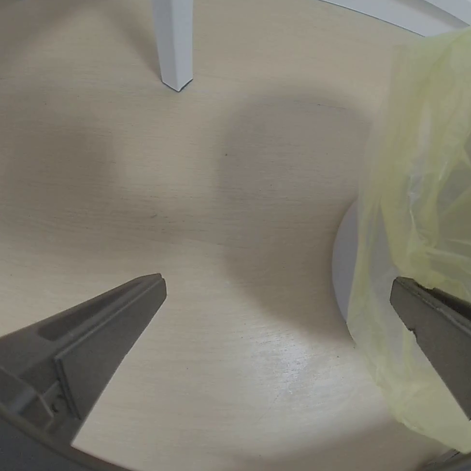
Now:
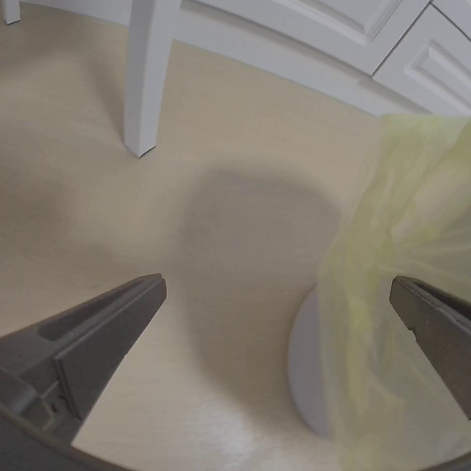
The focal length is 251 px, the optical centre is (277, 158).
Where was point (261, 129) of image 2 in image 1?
[295, 51]
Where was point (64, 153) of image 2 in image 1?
[106, 100]
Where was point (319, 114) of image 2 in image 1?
[353, 32]
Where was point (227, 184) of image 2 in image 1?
[267, 107]
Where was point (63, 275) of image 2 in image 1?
[122, 210]
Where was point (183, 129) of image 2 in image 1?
[217, 59]
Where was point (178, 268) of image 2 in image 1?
[228, 189]
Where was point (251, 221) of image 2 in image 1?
[293, 140]
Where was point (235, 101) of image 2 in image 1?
[265, 26]
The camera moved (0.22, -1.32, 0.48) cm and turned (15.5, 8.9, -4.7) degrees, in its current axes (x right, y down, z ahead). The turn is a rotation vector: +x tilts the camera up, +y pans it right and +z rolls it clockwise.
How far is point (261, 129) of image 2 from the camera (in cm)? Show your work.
Match in image 1: (295, 51)
Lens distortion: too large to triangulate
Depth by eye ≈ 36.2 cm
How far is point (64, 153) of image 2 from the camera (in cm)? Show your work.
Match in image 1: (106, 100)
Lens distortion: too large to triangulate
Depth by eye ≈ 20.5 cm
